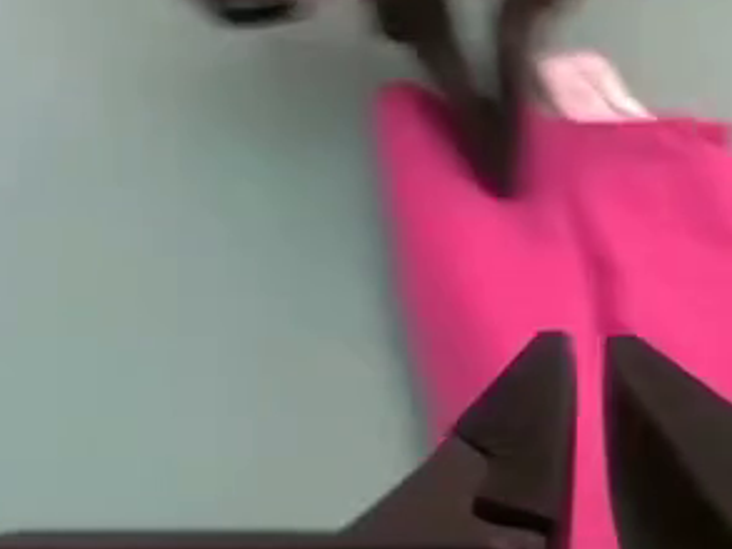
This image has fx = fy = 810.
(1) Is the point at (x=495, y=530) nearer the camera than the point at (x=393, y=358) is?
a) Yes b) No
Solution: a)
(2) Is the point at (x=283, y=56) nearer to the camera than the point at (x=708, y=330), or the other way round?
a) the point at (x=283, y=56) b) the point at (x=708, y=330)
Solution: b)
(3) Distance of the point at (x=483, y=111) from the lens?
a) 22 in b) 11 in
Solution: b)
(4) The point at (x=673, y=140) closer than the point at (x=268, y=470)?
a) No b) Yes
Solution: a)
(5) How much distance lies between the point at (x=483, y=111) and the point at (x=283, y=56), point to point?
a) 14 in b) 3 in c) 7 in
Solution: b)
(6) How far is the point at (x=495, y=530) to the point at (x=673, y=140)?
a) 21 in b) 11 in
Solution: b)
